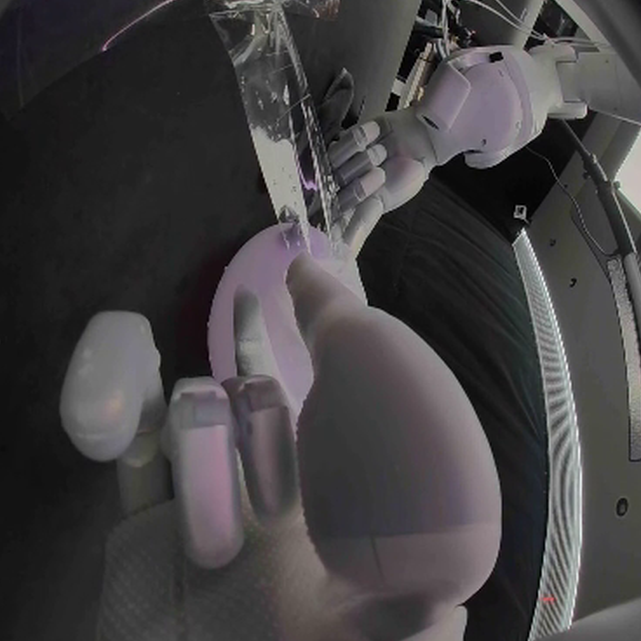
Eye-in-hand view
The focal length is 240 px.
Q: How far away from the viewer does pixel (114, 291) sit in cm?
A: 10.5
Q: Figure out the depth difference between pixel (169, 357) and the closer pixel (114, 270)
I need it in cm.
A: 7.6
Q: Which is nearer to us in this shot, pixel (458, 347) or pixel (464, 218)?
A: pixel (458, 347)
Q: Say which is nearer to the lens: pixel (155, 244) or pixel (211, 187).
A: pixel (155, 244)
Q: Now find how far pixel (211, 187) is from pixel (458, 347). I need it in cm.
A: 126.8
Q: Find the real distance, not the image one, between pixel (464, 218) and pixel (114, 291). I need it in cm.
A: 261.2
